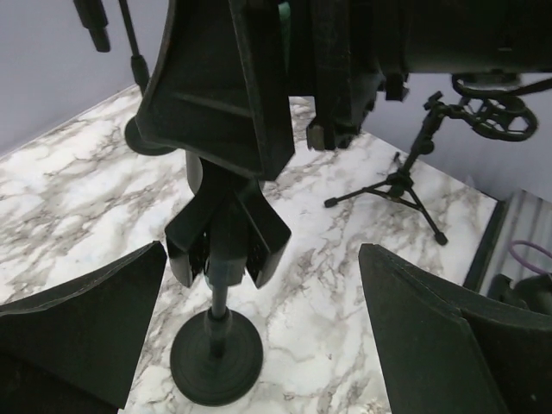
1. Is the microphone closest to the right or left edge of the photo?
left
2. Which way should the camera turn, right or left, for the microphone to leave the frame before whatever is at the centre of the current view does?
right
